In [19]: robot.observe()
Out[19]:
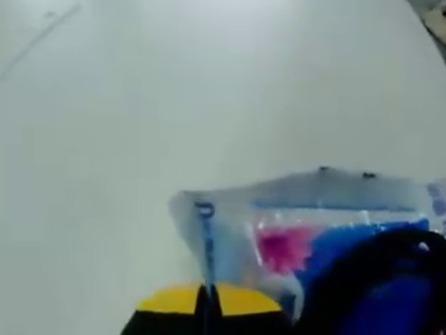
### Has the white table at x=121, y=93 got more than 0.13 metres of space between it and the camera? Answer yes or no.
yes

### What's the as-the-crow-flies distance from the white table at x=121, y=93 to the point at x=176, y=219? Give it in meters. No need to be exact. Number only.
0.11

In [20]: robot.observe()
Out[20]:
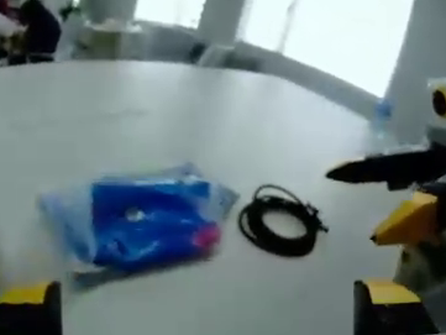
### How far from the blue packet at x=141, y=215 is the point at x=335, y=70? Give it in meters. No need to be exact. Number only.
2.46

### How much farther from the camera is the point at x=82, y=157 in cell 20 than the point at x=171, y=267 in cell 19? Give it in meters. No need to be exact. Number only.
0.21

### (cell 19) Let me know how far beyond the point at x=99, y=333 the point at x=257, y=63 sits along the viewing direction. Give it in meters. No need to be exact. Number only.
0.12

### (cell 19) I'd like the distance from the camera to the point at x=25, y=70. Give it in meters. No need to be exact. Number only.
0.20

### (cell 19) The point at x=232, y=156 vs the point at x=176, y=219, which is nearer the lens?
point at x=176, y=219

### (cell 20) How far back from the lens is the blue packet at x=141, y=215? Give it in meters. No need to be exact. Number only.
0.24

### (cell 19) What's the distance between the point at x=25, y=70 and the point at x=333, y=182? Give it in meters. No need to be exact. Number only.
0.30

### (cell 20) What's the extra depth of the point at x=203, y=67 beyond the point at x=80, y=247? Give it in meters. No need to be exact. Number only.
1.19

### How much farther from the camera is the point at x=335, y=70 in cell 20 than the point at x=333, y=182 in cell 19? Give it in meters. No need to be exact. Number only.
2.03

